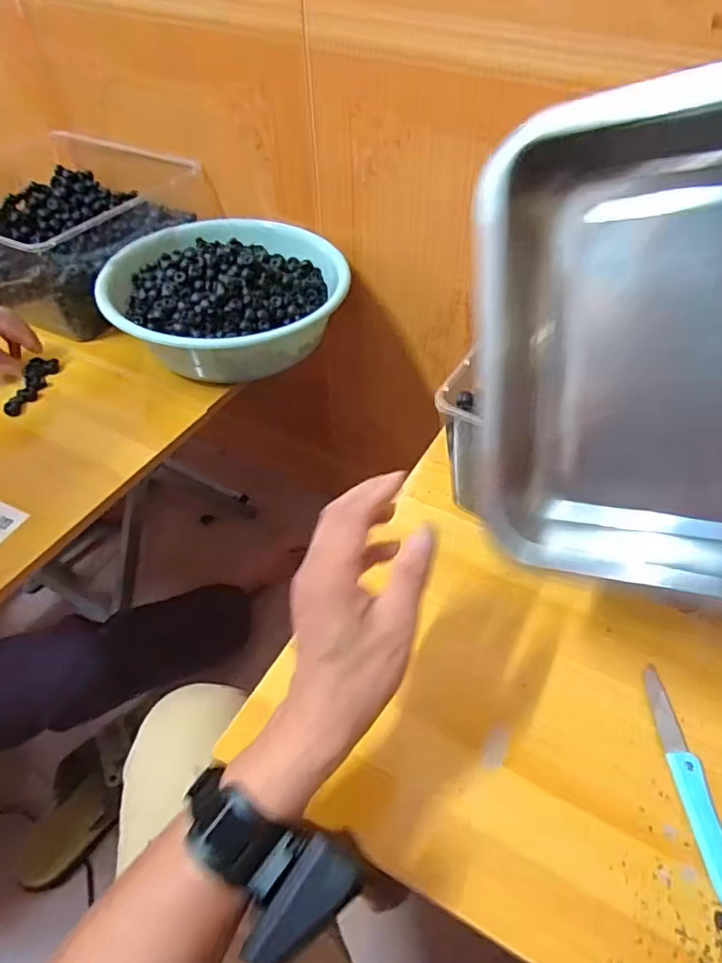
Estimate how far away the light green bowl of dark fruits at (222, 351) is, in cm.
74.6
